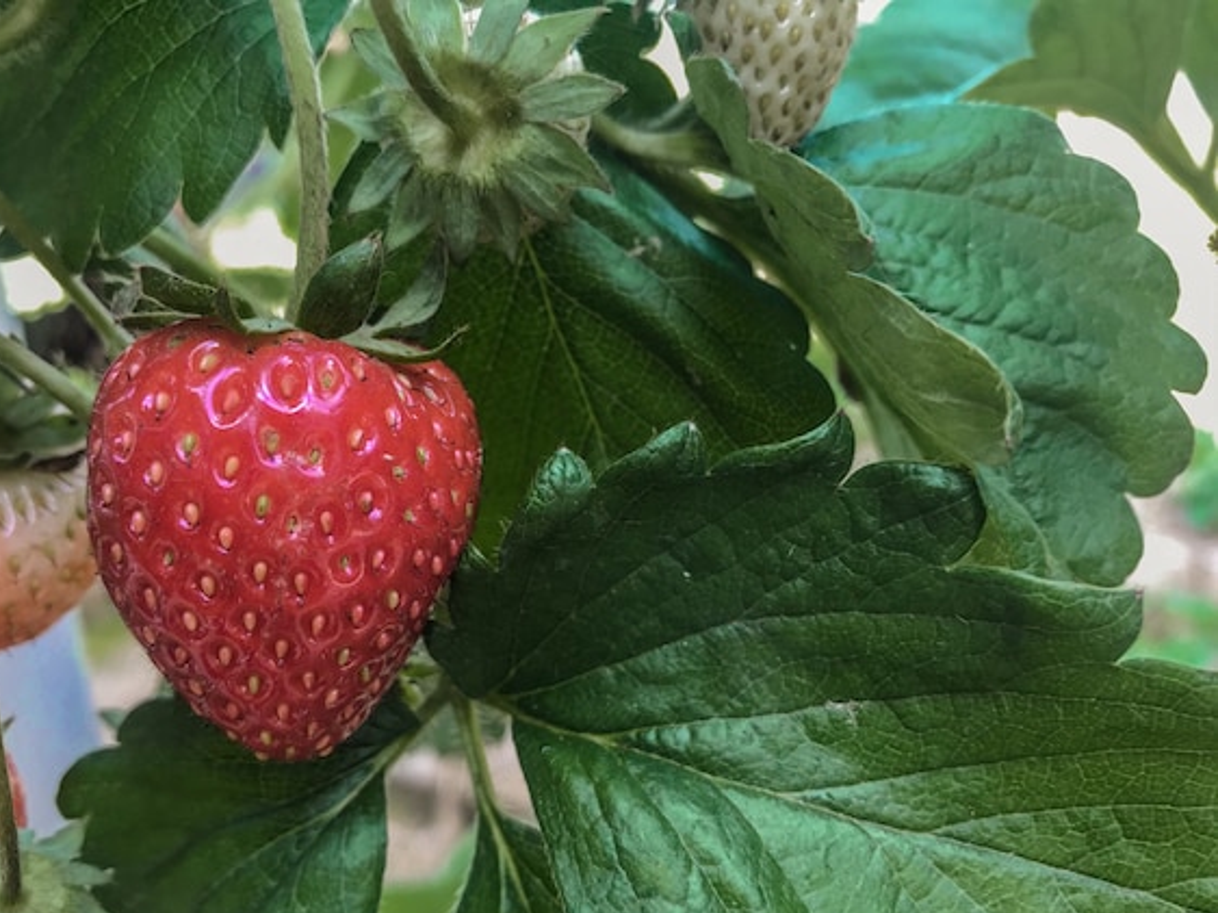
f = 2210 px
the ripe red strawberry located at (276, 521) distance from lens (centimeters) ... 18
depth to the green sepal located at (568, 96) (centimeters) ... 19
distance from camera to the light green leaf located at (1037, 315) (centimeters) ... 22
